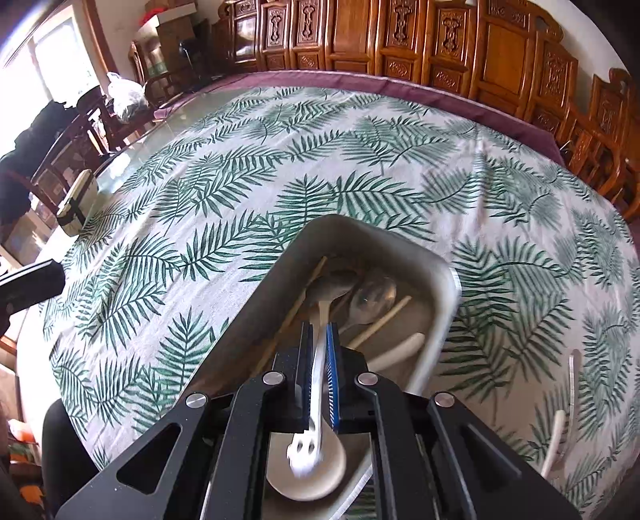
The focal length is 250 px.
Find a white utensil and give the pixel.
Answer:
[553, 444]

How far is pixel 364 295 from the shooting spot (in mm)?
198

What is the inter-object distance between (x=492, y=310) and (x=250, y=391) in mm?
216

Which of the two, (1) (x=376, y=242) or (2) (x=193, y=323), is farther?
(2) (x=193, y=323)

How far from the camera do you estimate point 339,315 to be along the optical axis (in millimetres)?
197

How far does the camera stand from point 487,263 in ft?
0.688

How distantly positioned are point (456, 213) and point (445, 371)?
6.92 inches

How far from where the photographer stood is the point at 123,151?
504 millimetres

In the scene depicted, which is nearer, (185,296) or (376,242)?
(376,242)

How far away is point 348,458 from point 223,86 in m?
1.532

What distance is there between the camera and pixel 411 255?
6.79 inches

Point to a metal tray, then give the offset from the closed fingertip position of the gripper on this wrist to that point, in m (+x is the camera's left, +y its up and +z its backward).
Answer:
(444, 280), offset (-0.088, 0.029, -0.029)

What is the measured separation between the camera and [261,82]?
3.029 feet

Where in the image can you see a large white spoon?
[308,476]

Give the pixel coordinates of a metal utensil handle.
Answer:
(574, 376)

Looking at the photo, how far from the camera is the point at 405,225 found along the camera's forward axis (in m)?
0.241

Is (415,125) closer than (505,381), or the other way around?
(505,381)

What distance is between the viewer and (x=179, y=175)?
0.346 m

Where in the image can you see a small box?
(76, 204)

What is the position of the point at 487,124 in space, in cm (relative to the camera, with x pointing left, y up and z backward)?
(-56.2, 48.7, -57.0)

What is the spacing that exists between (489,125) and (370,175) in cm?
68.4

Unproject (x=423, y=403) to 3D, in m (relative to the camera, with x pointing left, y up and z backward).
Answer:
(-0.036, -0.046, -0.070)
